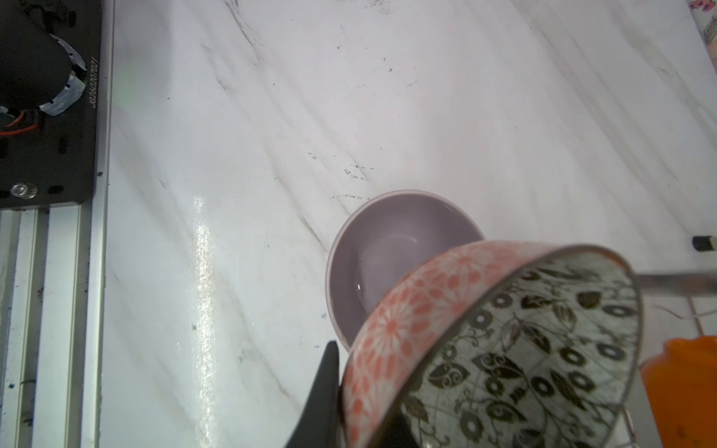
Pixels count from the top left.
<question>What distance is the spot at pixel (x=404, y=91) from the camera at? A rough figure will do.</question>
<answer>10 inches</answer>
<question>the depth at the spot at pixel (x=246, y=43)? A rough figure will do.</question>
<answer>10 inches</answer>
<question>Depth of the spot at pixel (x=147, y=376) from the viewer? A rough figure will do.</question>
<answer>7 inches</answer>
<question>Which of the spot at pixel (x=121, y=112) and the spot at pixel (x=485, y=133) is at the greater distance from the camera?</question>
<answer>the spot at pixel (x=485, y=133)</answer>
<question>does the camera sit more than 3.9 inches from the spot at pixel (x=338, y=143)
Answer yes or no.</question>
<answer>yes</answer>
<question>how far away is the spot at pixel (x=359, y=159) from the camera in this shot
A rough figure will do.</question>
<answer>9 inches</answer>
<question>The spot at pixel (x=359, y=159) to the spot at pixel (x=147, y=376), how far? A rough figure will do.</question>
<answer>9 inches</answer>
